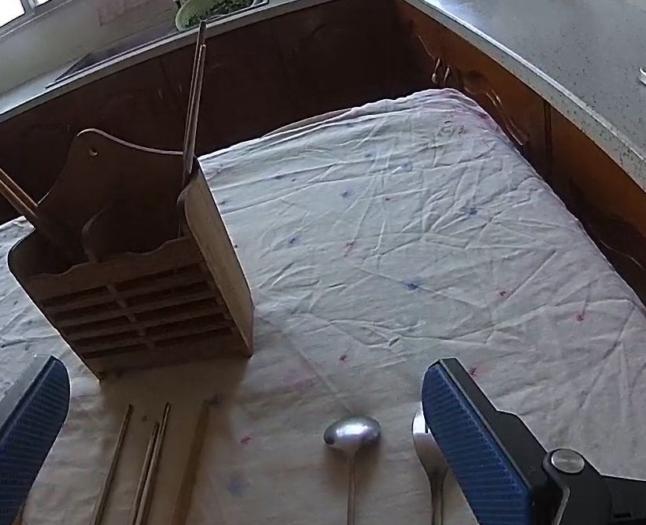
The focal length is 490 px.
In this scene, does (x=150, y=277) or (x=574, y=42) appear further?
(x=574, y=42)

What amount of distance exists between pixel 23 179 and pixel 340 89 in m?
1.181

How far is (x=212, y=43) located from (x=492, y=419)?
144.6 cm

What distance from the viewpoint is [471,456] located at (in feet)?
0.303

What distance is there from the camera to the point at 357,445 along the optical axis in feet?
0.935

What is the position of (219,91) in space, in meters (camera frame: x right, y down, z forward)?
(-0.311, -0.530, 1.415)

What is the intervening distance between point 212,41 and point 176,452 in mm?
1296

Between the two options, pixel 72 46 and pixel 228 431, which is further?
pixel 72 46

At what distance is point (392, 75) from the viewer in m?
1.409

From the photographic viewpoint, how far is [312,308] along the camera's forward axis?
0.391 meters

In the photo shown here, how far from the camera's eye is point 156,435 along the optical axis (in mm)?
323

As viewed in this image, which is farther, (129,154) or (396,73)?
(396,73)

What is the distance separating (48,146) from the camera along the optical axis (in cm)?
145.0

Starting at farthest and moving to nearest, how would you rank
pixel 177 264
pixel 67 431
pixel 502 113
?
pixel 502 113
pixel 67 431
pixel 177 264

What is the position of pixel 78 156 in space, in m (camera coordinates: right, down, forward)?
(-0.180, -0.078, 0.320)

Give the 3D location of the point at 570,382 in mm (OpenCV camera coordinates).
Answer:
(162, 78, 277)

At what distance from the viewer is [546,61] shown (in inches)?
20.51

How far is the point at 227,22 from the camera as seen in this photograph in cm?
128.0

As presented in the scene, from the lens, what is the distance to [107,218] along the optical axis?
32.0 centimetres

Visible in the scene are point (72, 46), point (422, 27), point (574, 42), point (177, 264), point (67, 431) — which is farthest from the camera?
point (72, 46)

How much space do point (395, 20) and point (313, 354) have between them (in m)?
1.220

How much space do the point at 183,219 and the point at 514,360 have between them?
0.770 ft

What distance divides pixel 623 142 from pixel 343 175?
0.304 metres
